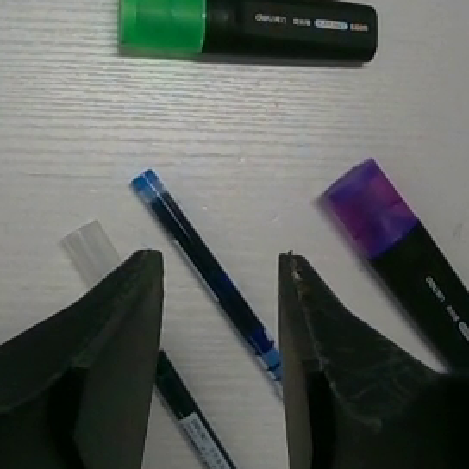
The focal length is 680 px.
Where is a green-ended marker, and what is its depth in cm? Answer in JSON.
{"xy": [169, 19], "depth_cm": 25.7}
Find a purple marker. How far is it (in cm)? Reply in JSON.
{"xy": [387, 235], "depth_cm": 27.3}
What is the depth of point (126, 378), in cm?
11.1
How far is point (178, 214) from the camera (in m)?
0.264
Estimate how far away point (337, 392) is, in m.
0.074
